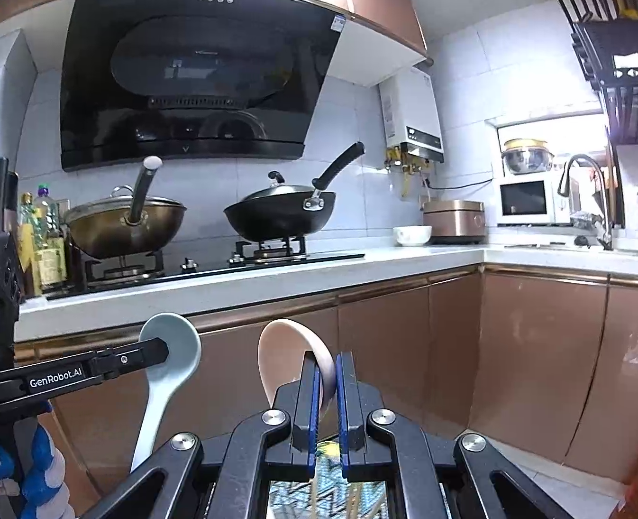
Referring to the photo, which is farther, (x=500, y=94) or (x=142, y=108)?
(x=500, y=94)

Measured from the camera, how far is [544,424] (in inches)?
25.15

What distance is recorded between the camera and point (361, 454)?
0.209 ft

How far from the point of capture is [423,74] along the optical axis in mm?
1364

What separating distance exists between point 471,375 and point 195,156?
4.101ft

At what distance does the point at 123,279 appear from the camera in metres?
0.537

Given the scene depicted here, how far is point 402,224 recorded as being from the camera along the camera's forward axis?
57.67 inches

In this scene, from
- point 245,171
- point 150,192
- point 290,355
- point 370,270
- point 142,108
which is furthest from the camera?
point 245,171

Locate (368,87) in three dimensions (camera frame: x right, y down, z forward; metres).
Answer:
(0.252, -0.921, 1.344)

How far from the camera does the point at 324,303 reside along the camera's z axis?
548mm

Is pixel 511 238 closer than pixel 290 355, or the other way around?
pixel 290 355

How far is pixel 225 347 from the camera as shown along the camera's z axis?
1.463 feet

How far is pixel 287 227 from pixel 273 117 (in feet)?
1.524

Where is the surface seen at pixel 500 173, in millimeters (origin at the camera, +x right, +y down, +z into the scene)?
(935, -470, 1268)

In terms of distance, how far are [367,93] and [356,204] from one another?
631 mm

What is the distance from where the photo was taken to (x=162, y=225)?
0.590 metres

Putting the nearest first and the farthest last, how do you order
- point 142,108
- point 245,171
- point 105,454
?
point 105,454
point 142,108
point 245,171

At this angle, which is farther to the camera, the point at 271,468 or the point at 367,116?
the point at 367,116

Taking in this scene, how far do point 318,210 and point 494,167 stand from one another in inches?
44.38

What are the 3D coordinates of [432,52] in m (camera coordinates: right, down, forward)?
(0.716, -1.380, 1.458)

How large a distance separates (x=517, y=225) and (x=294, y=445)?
60.04 inches

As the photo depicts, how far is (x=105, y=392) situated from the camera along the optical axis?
0.333m

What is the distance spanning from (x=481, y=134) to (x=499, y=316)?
1.054 m
